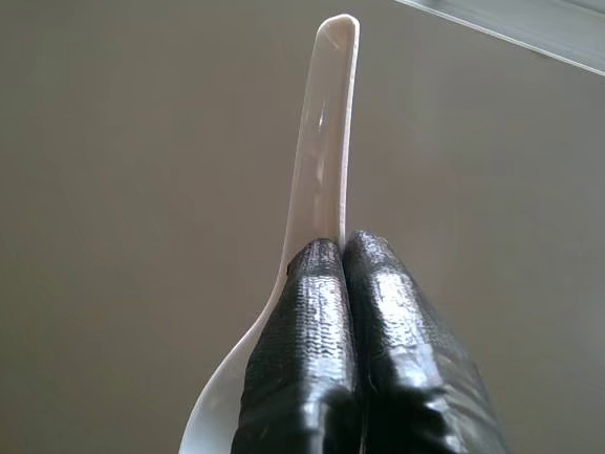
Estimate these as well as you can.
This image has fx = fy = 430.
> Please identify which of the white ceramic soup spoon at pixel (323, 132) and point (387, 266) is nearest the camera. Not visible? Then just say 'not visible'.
It's point (387, 266).
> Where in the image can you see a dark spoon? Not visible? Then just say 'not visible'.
not visible
